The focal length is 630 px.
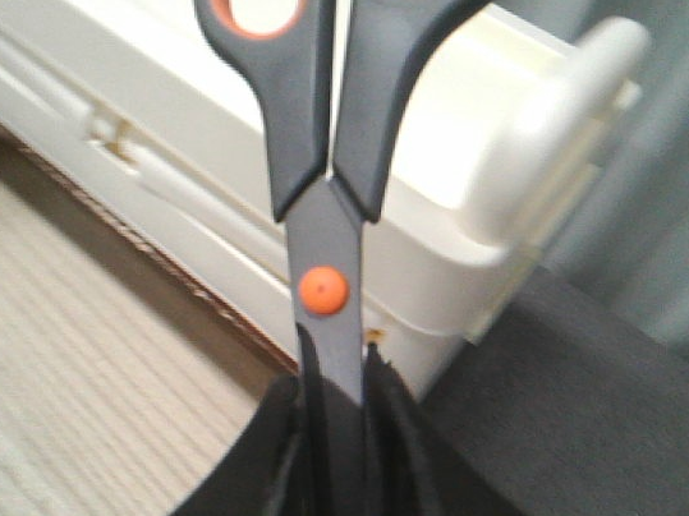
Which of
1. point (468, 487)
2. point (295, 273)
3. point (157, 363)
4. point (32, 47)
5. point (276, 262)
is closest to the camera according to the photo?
point (468, 487)

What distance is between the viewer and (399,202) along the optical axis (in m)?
0.218

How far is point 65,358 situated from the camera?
0.346 meters

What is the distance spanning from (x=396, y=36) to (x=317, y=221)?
0.106 feet

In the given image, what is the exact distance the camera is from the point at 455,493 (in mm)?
75

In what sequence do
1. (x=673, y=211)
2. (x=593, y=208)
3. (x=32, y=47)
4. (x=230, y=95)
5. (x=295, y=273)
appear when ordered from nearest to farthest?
(x=295, y=273)
(x=230, y=95)
(x=32, y=47)
(x=673, y=211)
(x=593, y=208)

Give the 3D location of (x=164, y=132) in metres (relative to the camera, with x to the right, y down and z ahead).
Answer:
(-0.075, -0.052, 0.258)

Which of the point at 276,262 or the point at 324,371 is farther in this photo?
the point at 276,262

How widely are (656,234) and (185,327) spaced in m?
0.477

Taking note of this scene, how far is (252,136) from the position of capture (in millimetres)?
227

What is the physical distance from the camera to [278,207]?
10.4 cm

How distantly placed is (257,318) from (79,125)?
127 millimetres

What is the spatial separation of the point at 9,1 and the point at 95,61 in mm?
56

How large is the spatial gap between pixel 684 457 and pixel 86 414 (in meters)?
0.517

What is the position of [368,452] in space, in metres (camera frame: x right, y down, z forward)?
(0.004, 0.031, 0.102)

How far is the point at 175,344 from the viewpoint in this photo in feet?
1.219

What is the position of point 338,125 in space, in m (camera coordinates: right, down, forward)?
(-0.001, -0.022, 0.102)

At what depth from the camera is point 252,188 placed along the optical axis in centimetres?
24.3

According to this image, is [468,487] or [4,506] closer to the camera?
[468,487]

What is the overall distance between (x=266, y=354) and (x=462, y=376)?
9.78 inches

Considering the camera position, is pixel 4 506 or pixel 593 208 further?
pixel 593 208

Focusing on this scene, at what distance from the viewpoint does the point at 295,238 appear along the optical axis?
10.5 cm

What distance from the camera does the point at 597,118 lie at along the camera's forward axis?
0.801 ft
